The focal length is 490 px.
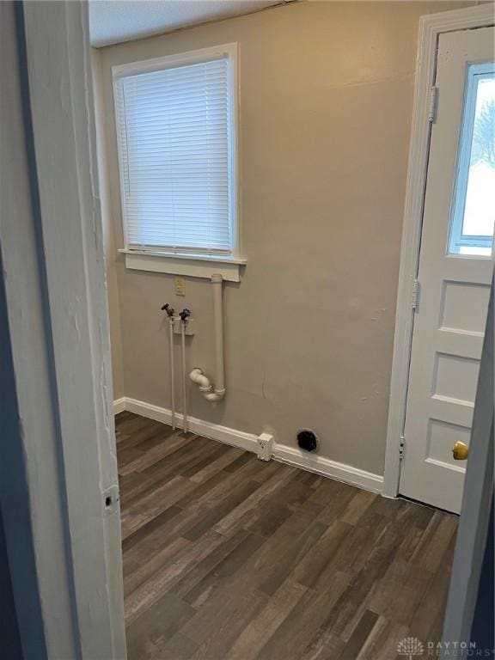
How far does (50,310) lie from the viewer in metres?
0.63

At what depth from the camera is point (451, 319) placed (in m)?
2.29

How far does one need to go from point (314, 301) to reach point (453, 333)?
722 mm

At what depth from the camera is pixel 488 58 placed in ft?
6.46

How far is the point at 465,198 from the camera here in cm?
215

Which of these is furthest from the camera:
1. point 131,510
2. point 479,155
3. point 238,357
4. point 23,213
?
point 238,357

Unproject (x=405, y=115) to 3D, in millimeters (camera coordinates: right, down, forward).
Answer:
(706, -959, 2199)

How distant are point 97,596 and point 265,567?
1532 mm

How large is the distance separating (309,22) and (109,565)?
245cm

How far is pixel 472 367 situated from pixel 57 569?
2057mm

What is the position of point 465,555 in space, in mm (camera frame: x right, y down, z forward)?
(300, 311, 677)

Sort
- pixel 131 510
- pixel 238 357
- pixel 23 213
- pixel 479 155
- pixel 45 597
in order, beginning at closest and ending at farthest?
pixel 23 213 → pixel 45 597 → pixel 479 155 → pixel 131 510 → pixel 238 357

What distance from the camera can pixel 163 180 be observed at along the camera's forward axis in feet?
10.1

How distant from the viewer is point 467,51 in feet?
6.58

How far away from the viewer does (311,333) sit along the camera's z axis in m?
2.70

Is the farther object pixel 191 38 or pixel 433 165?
pixel 191 38

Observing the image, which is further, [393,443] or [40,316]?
[393,443]

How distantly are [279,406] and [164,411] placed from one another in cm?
98

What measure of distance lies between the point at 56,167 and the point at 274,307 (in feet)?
7.31

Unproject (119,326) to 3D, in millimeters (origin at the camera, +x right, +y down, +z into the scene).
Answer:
(-944, -28, 3611)

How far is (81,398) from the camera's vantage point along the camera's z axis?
688 millimetres

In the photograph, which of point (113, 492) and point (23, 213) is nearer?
point (23, 213)

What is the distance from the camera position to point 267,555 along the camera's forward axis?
2.20m
